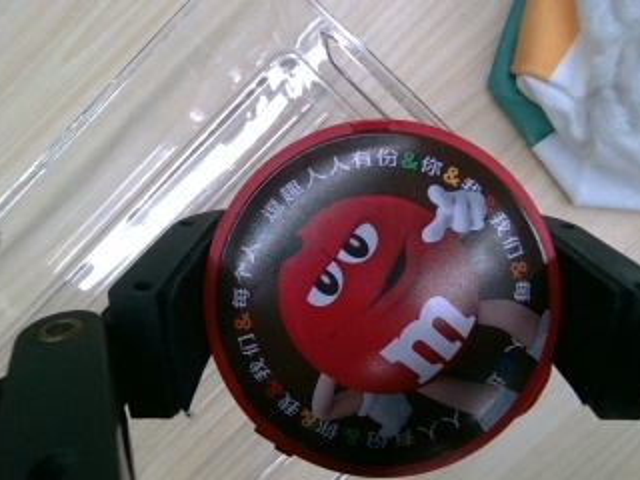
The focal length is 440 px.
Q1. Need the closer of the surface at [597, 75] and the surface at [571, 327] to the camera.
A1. The surface at [571, 327]

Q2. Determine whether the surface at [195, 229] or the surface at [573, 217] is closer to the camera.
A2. The surface at [195, 229]

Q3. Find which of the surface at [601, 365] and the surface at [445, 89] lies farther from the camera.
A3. The surface at [445, 89]

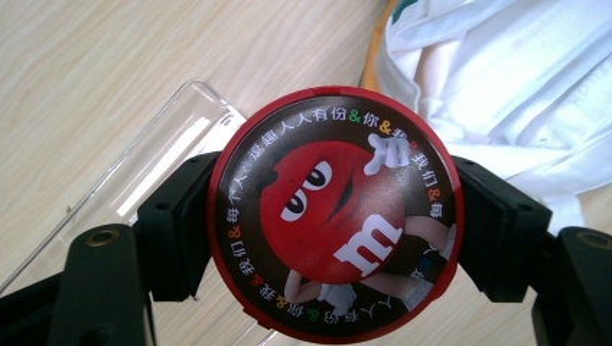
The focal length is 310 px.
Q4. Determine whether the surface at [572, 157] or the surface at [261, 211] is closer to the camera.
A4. The surface at [261, 211]

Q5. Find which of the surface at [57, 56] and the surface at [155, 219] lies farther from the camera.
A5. The surface at [57, 56]

